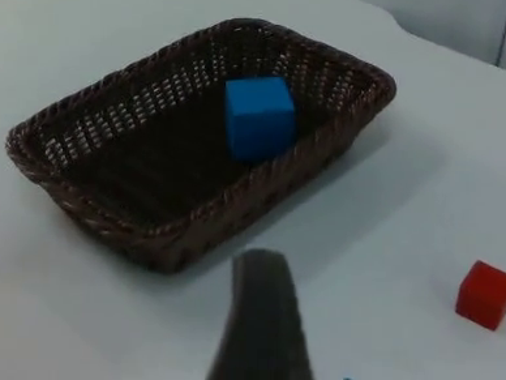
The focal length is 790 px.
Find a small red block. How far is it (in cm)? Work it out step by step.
Location: (487, 294)
Edge pixels: (473, 321), (497, 269)
Size in the image = √((497 − 473)² + (321 − 269)²) = 57 px
Real size ≈ 3.9 cm
Depth = focal length × real size / size in the image = 790 × 3.9 / 57 = 54.1 cm
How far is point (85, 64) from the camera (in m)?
0.84
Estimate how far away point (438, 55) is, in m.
0.83
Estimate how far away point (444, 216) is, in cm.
63.6
